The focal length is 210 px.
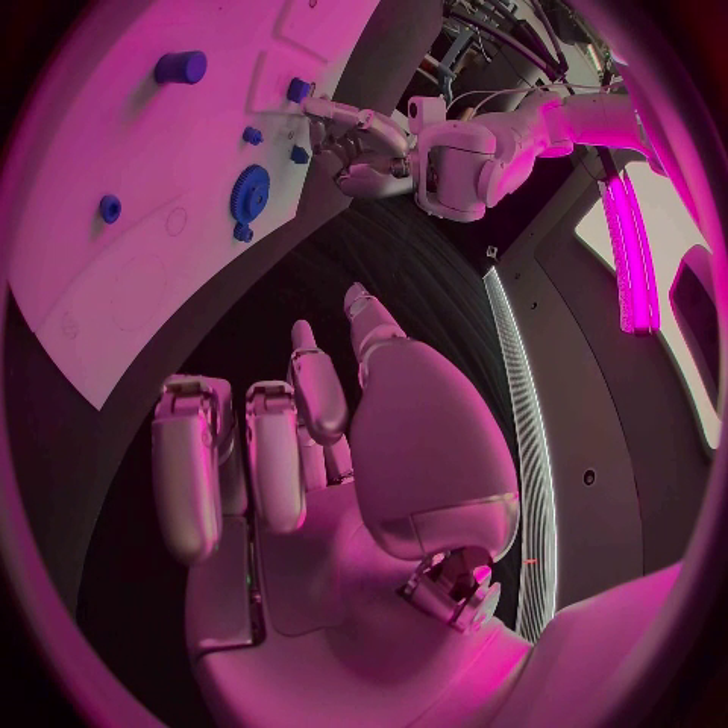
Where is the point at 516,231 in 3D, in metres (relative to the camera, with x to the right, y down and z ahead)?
(2.180, -1.463, 2.089)

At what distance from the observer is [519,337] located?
1.49 metres

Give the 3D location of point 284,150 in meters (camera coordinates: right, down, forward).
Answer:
(-0.099, -0.227, 0.205)

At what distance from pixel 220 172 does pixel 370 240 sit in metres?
1.16

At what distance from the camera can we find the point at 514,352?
147.0 cm

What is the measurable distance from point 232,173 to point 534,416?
5.641ft

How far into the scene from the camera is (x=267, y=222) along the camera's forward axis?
280 millimetres

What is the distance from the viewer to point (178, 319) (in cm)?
19.0

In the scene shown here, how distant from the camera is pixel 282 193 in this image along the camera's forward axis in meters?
0.27

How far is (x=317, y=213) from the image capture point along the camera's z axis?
465 mm

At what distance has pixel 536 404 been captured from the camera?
1117 mm

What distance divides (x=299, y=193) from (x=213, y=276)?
0.20 meters

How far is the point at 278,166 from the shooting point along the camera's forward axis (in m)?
0.21

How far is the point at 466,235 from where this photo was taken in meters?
2.28

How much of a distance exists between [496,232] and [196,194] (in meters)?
3.16

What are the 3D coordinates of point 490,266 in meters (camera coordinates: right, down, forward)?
(1.840, -1.086, 2.372)

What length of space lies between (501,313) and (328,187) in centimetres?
210.2
